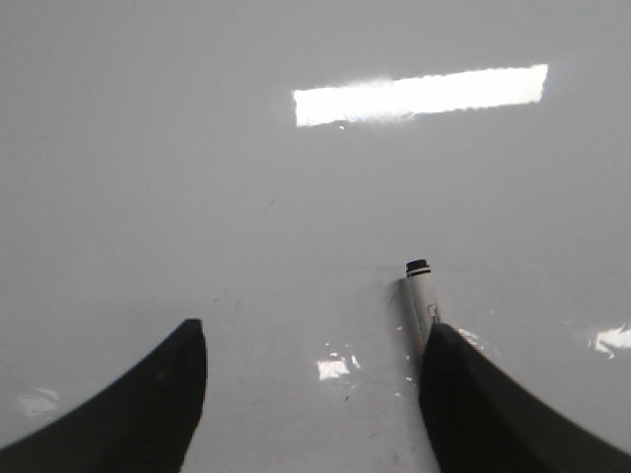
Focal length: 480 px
Along the approach direction, how far must the gripper still advance to reach the marker seen at column 419, row 296? Report lengths in m.
=> 0.172 m
Lateral shift needed to align the end effector with the board seen at column 197, row 147? Report lengths in m.
=> left 0.077 m
aligned with the marker seen at column 419, row 296 within 0.05 m? Answer yes or no.
=> no
How much farther forward along the approach axis is the board seen at column 197, row 147 than the fingertips? Report lengths in m.
=> 0.232 m
